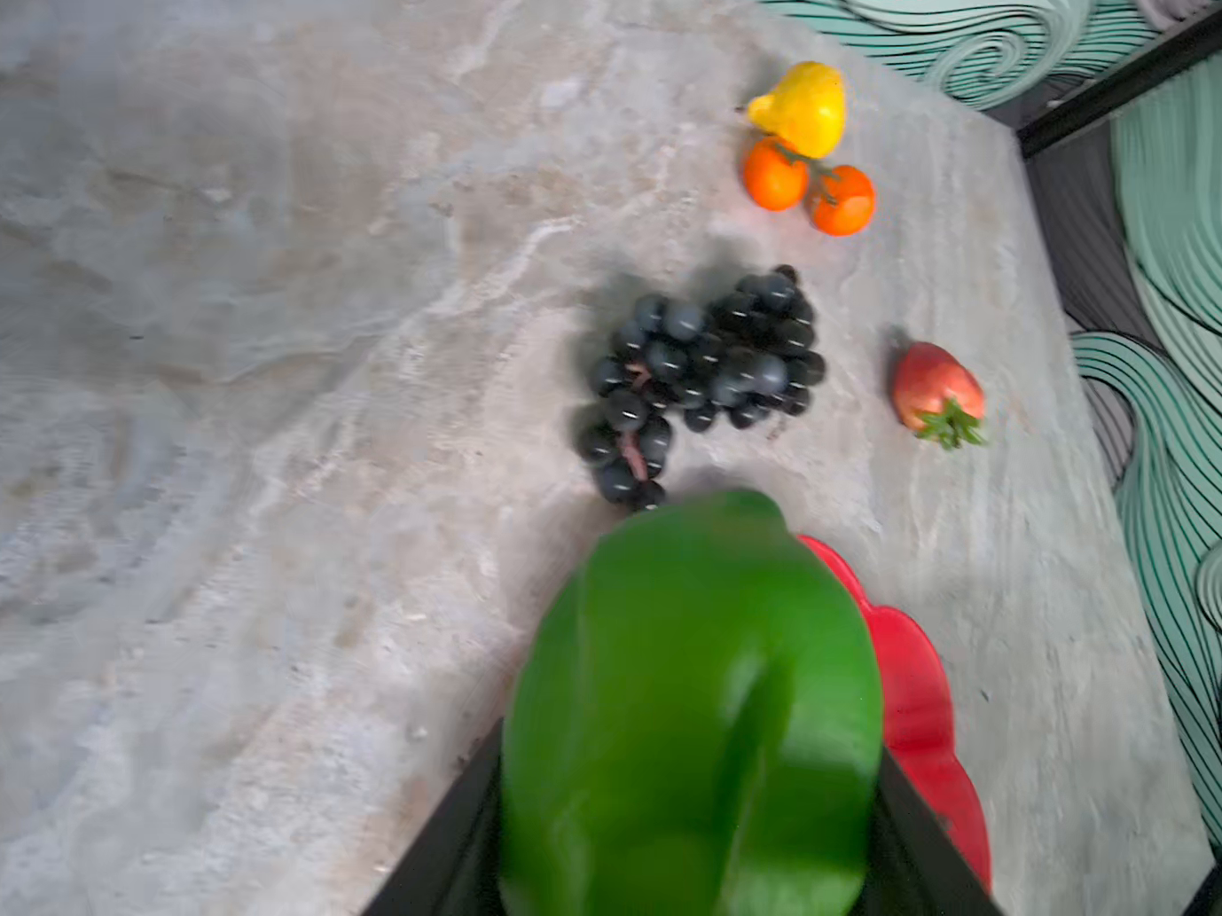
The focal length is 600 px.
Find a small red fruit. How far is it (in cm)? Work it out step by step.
Pixel: (940, 396)
Edges: (938, 347), (938, 442)
Apparent size = 442 - 347 = 95 px
Real size ≈ 6.1 cm
Depth = focal length · real size / apparent size = 600 · 6.1 / 95 = 38.5 cm
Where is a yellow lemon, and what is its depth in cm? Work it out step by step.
Pixel: (798, 112)
Edges: (777, 85), (843, 128)
Apparent size = √((843 - 777)² + (128 - 85)²) = 79 px
Real size ≈ 5.1 cm
Depth = focal length · real size / apparent size = 600 · 5.1 / 79 = 38.7 cm
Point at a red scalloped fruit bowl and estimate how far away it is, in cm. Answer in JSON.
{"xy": [910, 666], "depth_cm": 31.0}
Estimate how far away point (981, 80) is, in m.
0.630
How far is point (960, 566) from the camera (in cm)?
43.1
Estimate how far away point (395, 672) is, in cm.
22.1
